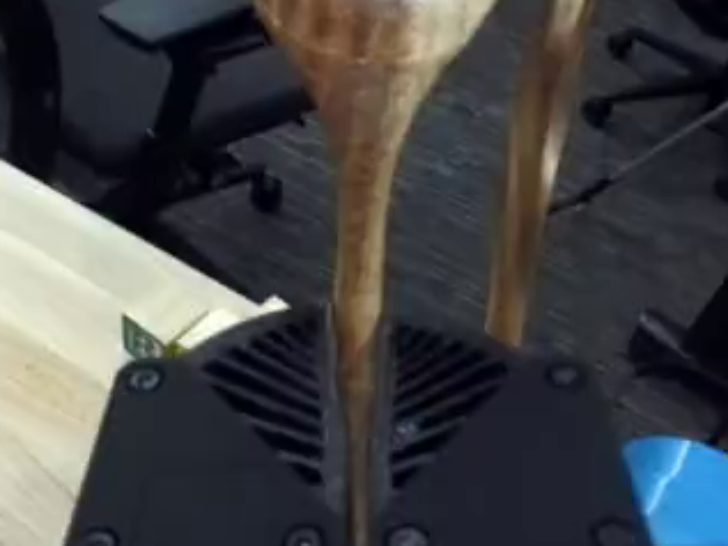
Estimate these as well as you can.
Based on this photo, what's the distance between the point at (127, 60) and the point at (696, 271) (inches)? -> Just about 52.6 inches.
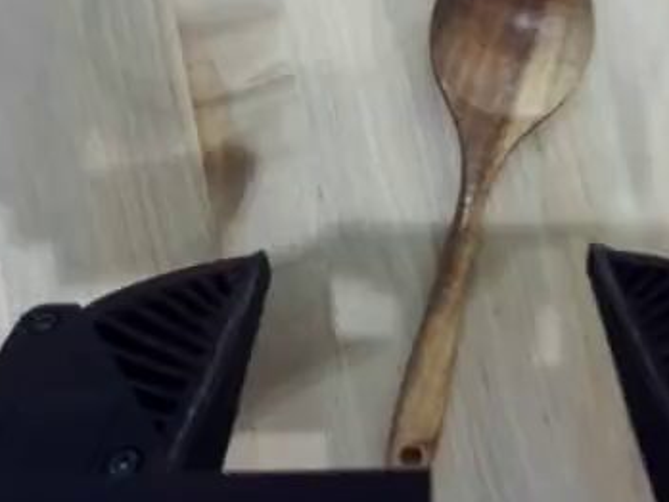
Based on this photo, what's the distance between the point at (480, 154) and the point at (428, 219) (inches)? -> Just about 1.4 inches.
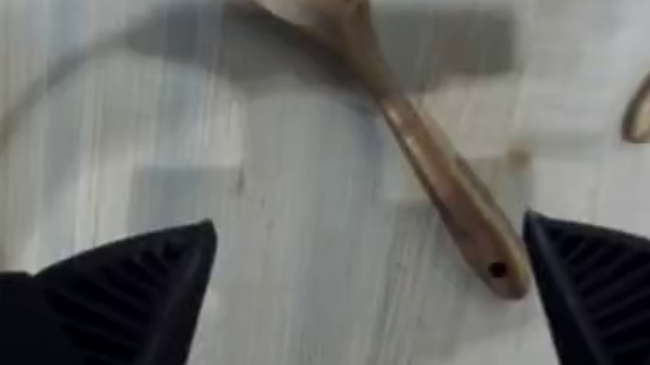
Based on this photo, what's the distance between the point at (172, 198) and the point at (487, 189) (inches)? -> Just about 5.8 inches.
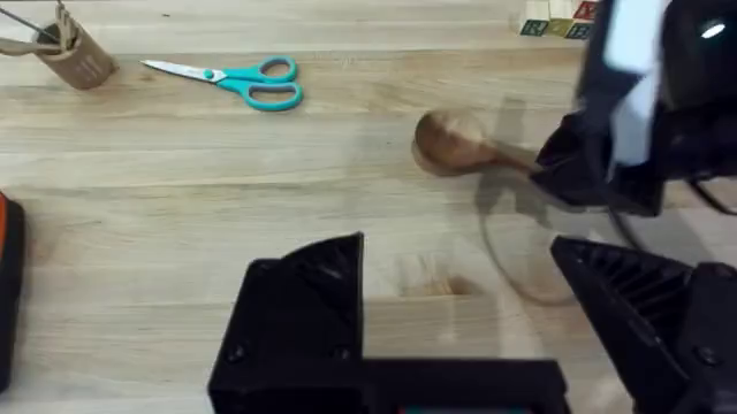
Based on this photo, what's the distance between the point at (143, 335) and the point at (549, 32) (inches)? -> Just about 24.3 inches.
